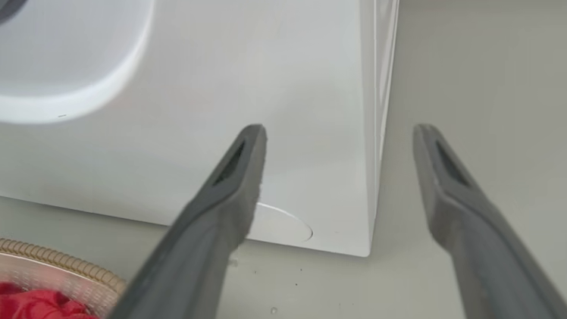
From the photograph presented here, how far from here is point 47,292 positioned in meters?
0.406

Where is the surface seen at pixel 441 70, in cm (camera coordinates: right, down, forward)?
(26.7, -15.1, 59.3)

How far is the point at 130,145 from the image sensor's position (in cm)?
32.4

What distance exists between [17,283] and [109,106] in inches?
10.32

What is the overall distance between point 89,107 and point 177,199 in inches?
5.66

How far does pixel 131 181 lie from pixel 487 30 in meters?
0.622

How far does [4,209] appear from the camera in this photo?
23.45 inches

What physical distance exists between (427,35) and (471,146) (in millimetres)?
257

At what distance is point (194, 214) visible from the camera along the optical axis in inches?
3.31

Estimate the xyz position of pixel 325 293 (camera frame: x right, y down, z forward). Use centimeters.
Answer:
(4.9, 15.1, 44.0)

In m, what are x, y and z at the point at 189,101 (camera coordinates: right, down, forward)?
(-0.060, -0.038, 0.248)

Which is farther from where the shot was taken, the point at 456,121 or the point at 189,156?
the point at 456,121

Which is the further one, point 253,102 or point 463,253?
point 253,102

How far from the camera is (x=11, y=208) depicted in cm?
59.4

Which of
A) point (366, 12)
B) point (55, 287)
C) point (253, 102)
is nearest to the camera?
point (366, 12)

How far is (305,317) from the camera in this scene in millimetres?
432

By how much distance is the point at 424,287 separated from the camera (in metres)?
0.418

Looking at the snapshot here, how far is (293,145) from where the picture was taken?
263mm

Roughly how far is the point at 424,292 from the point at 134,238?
0.364m

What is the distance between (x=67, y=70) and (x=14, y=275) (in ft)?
0.789

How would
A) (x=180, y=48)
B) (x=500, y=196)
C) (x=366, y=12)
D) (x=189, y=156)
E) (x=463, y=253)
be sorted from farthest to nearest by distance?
(x=500, y=196) → (x=189, y=156) → (x=180, y=48) → (x=366, y=12) → (x=463, y=253)

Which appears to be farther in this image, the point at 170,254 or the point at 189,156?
the point at 189,156

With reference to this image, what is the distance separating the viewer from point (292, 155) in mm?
275
